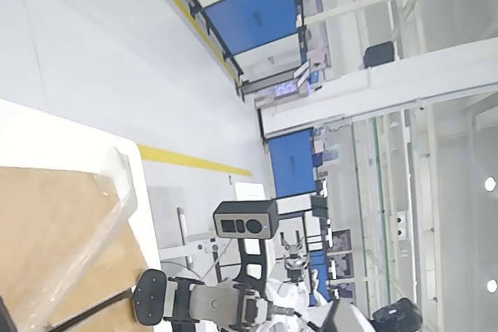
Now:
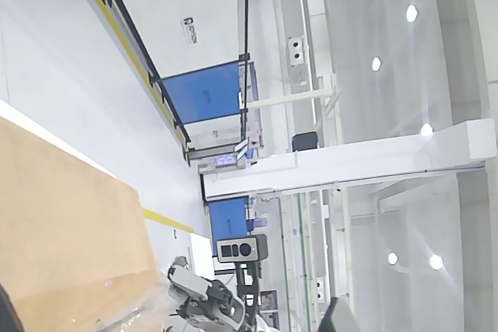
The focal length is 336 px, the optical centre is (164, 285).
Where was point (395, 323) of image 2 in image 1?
[491, 259]
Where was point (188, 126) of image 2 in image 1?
[240, 57]
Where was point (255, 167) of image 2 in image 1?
[321, 92]
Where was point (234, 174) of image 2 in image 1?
[296, 104]
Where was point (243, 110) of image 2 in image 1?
[301, 27]
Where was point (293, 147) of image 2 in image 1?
[365, 63]
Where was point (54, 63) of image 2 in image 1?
[83, 18]
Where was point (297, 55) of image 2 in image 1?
out of view
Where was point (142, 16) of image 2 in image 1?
out of view
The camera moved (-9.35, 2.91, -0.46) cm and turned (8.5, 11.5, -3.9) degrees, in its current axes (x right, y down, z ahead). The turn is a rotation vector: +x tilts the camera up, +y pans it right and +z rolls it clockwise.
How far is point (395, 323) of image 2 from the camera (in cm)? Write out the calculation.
Match in image 1: (491, 259)
Lens distortion: too large to triangulate
Depth by eye: about 647.9 cm
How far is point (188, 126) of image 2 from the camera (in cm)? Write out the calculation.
Match in image 1: (240, 57)
Lens distortion: too large to triangulate
Depth by eye: about 575.8 cm
